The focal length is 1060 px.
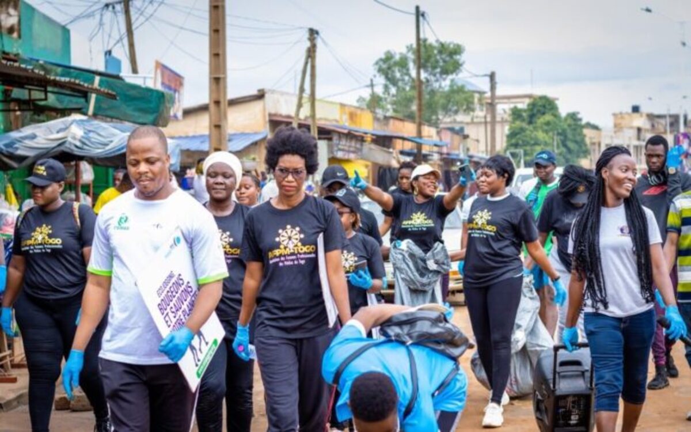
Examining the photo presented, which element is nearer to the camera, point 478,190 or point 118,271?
point 118,271

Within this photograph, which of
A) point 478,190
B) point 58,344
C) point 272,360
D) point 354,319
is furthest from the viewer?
point 478,190

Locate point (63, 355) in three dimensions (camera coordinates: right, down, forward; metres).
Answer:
(-2.02, 1.00, 7.55)

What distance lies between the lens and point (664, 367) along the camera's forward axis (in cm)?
978

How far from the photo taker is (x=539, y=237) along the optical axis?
9602 mm

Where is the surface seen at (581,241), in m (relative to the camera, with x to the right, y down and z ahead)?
(1.50, 0.16, 6.73)

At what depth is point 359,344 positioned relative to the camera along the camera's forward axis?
464 centimetres

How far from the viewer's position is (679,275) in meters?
8.23

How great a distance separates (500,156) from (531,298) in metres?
1.49

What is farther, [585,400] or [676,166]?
[676,166]

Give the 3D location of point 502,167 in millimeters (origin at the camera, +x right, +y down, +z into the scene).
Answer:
(1299, -398, 8734)

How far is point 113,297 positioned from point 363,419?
67.7 inches

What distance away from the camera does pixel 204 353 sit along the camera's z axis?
17.3 ft

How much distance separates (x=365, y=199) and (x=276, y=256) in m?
12.8

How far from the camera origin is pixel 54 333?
289 inches

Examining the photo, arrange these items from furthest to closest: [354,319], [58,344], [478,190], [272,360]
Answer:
[478,190] > [58,344] > [272,360] > [354,319]

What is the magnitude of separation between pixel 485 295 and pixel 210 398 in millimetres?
3099

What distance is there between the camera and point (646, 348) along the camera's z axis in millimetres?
6672

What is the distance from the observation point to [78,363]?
17.7ft

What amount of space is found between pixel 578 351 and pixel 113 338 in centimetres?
348

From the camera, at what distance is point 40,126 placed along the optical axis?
1414 cm

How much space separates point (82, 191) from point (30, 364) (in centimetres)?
1342

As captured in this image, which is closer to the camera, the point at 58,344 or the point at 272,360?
the point at 272,360
